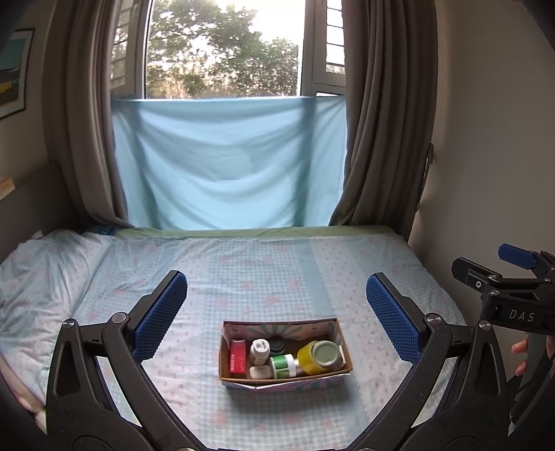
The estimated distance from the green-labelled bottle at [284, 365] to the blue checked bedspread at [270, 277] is thirty-seven centimetres.
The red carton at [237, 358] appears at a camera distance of forty-five centimetres.
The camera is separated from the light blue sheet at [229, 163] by one hundred five centimetres.
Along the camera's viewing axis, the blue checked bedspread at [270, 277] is seventy-six centimetres out.
